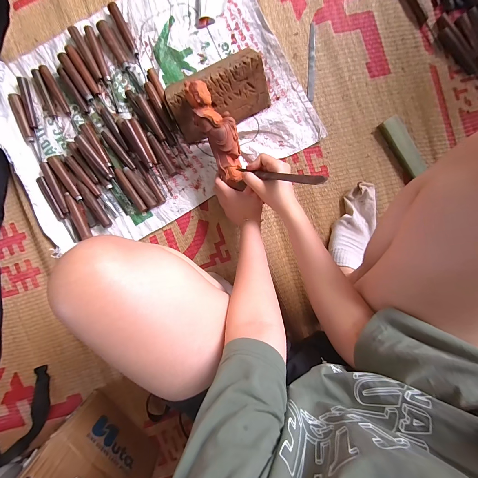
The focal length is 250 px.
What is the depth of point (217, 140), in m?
0.459
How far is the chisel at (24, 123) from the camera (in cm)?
56.0
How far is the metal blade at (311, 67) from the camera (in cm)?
54.9
